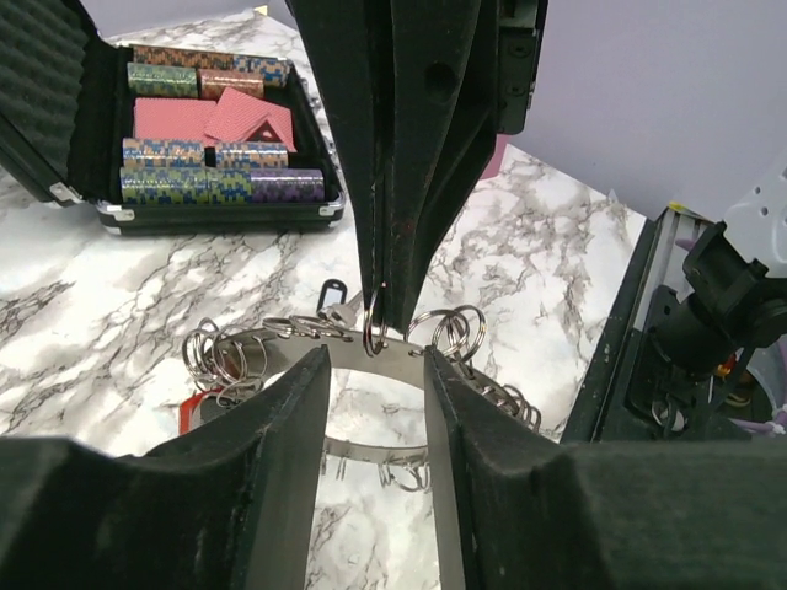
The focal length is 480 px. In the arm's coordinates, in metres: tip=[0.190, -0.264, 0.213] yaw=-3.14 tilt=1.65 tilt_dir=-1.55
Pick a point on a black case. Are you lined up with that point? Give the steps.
Black case: pixel (67, 103)
Going straight down, the gripper lands at: (310, 556)
Gap right in the image ≈ -0.266 m
Gap up in the image ≈ 0.331 m
Image right, in the arm's axes = (cos(yaw), sin(yaw)) = (cos(-3.14), sin(-3.14)) = (-1.000, -0.002)
Image up, in the arm's axes = (-sin(yaw), cos(yaw)) = (0.002, -1.000)
Move = gap right × image right + gap up × image up = -0.266 × (-1.000, -0.002) + 0.331 × (0.002, -1.000) = (0.267, -0.330) m
Target = tip + move = (0.190, -0.264) + (0.267, -0.330) = (0.457, -0.594) m
Distance to move = √(0.267² + (-0.330)²) = 0.424 m
Lined up (within 0.02 m)? 0.424 ≥ 0.02, so no
